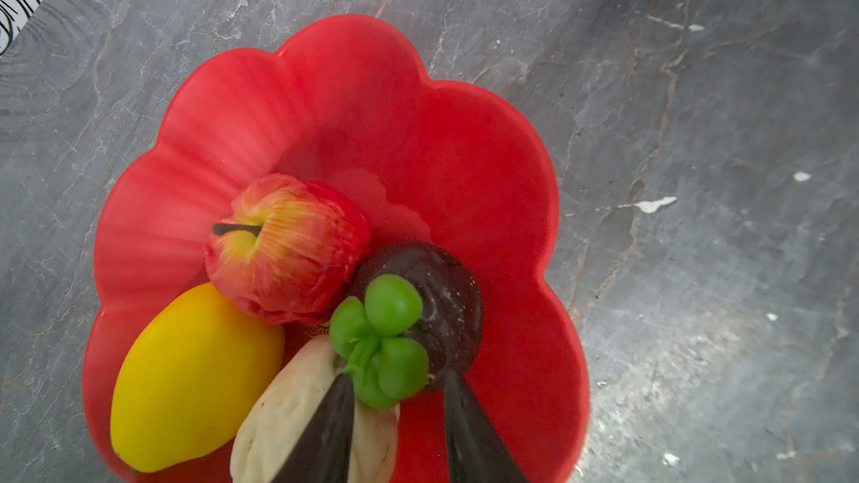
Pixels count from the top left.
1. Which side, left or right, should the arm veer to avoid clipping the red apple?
right
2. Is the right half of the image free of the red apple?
yes
